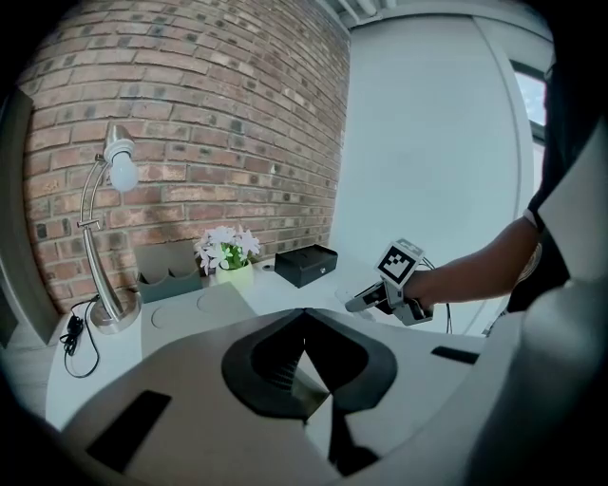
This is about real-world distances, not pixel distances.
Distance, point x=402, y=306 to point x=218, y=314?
They're about 37.4 cm apart.

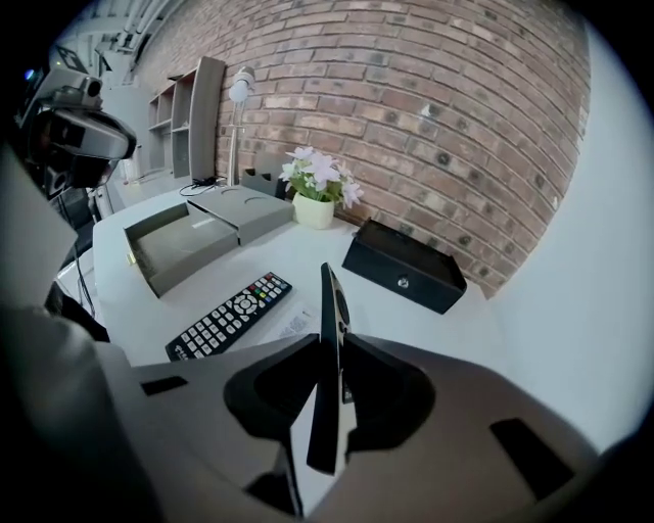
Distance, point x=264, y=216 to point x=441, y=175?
They're about 47.8 cm apart.

